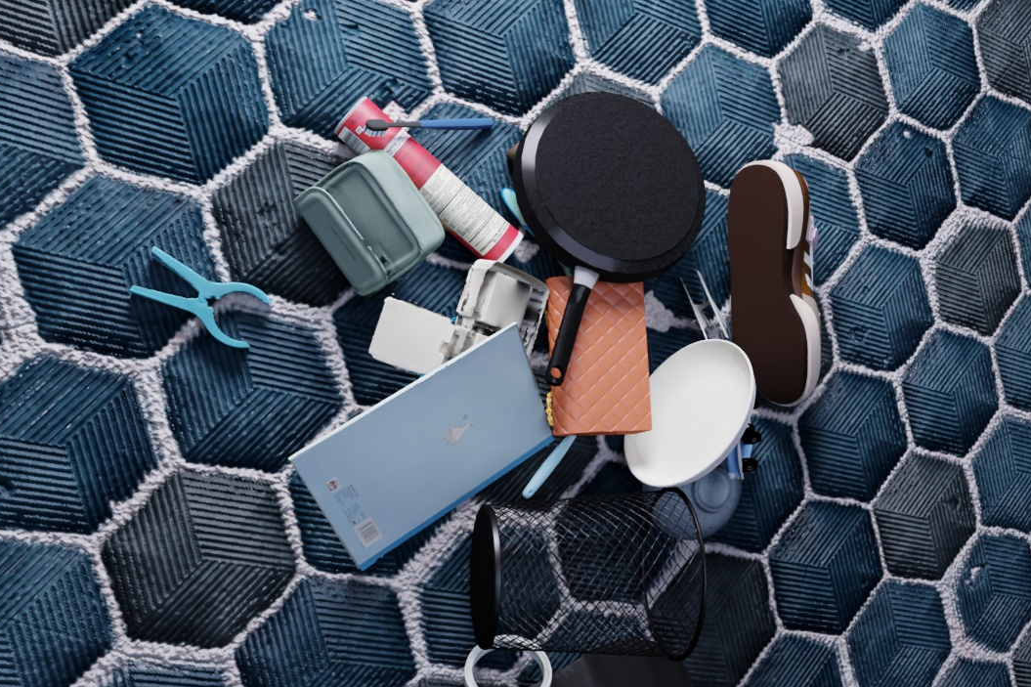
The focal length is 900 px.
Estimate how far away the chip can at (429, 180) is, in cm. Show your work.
Edges: (347, 112), (510, 254)
Physical size across the line of sight ≈ 22.8 cm
Size in pixels = √((510 - 347)² + (254 - 112)²) = 216 px
Distance = focal length · physical size / size in pixels = 900 · 22.8 / 216 = 95.0 cm
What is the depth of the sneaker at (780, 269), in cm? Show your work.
Edges: (764, 160), (781, 406)
Physical size across the line of sight ≈ 30.2 cm
Size in pixels = √((781 - 764)² + (406 - 160)²) = 247 px
Distance = focal length · physical size / size in pixels = 900 · 30.2 / 247 = 110.0 cm
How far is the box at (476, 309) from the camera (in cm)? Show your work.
Edges: (373, 332), (546, 303)
Physical size across the line of sight ≈ 18.1 cm
Size in pixels = √((546 - 373)² + (332 - 303)²) = 175 px
Distance = focal length · physical size / size in pixels = 900 · 18.1 / 175 = 93.1 cm
